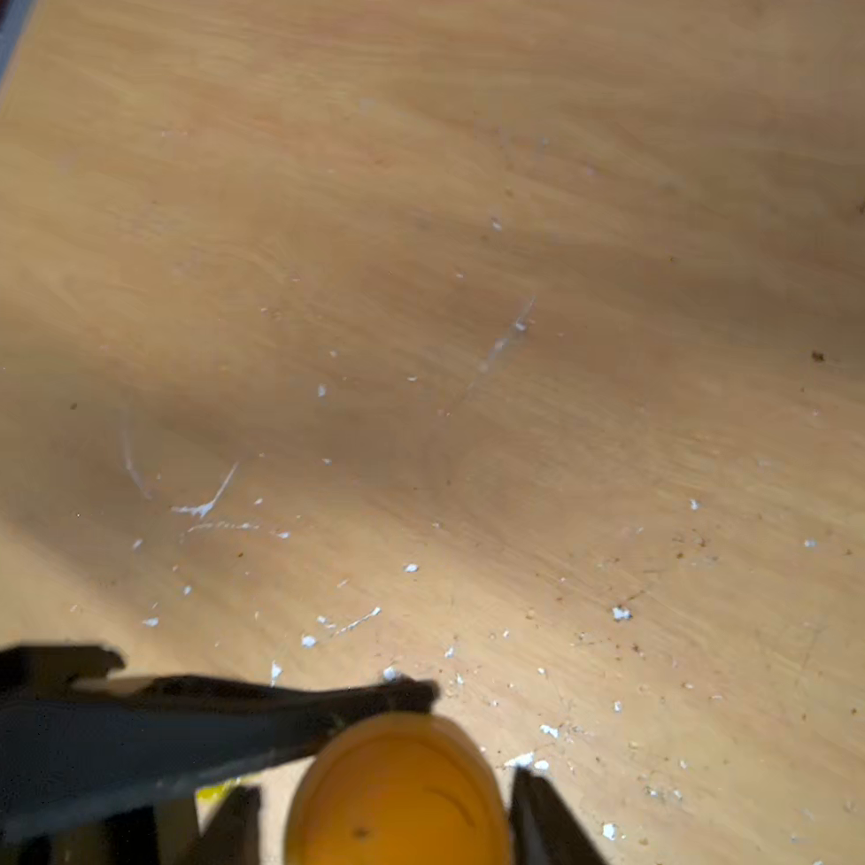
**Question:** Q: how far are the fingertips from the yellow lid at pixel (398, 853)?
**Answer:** roughly 1.4cm

